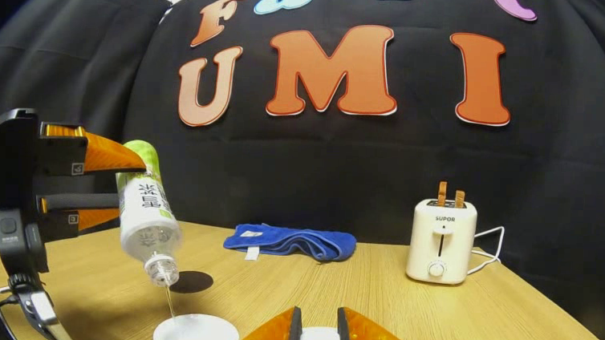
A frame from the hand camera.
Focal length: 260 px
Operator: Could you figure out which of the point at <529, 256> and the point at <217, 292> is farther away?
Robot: The point at <529, 256>
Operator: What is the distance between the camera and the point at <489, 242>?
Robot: 19.5 in
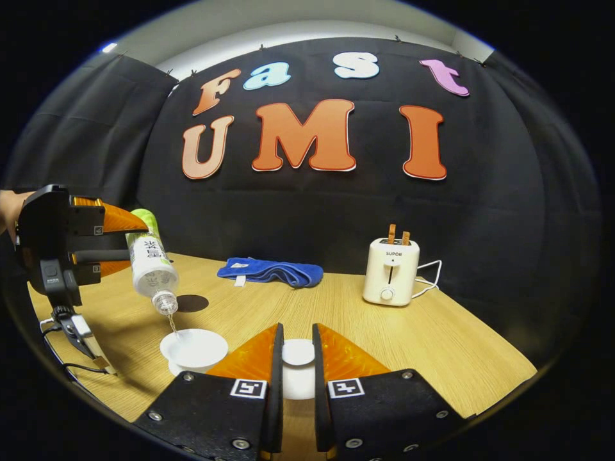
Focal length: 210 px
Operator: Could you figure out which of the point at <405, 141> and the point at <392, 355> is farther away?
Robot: The point at <405, 141>
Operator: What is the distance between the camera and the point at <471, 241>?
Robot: 19.6 in
